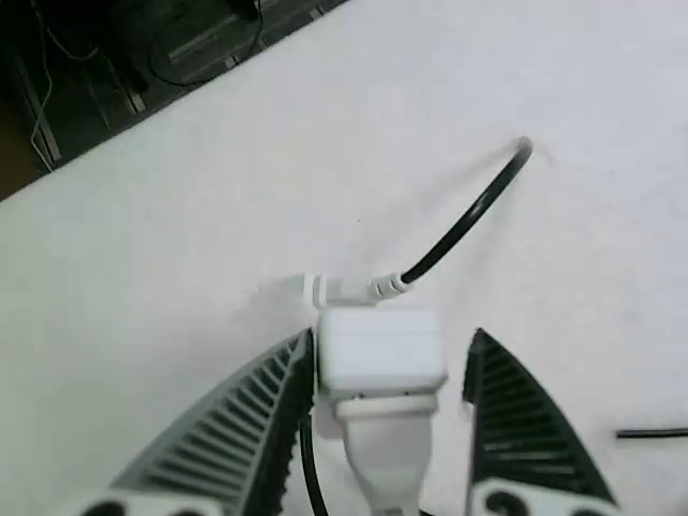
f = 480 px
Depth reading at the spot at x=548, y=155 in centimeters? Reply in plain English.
It's roughly 22.7 centimetres from the lens.
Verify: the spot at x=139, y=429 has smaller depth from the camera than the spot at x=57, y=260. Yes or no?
Yes
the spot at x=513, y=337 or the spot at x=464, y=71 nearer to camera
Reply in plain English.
Pretty sure it's the spot at x=513, y=337.
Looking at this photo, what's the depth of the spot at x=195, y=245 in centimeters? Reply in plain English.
It's 24.7 centimetres away.
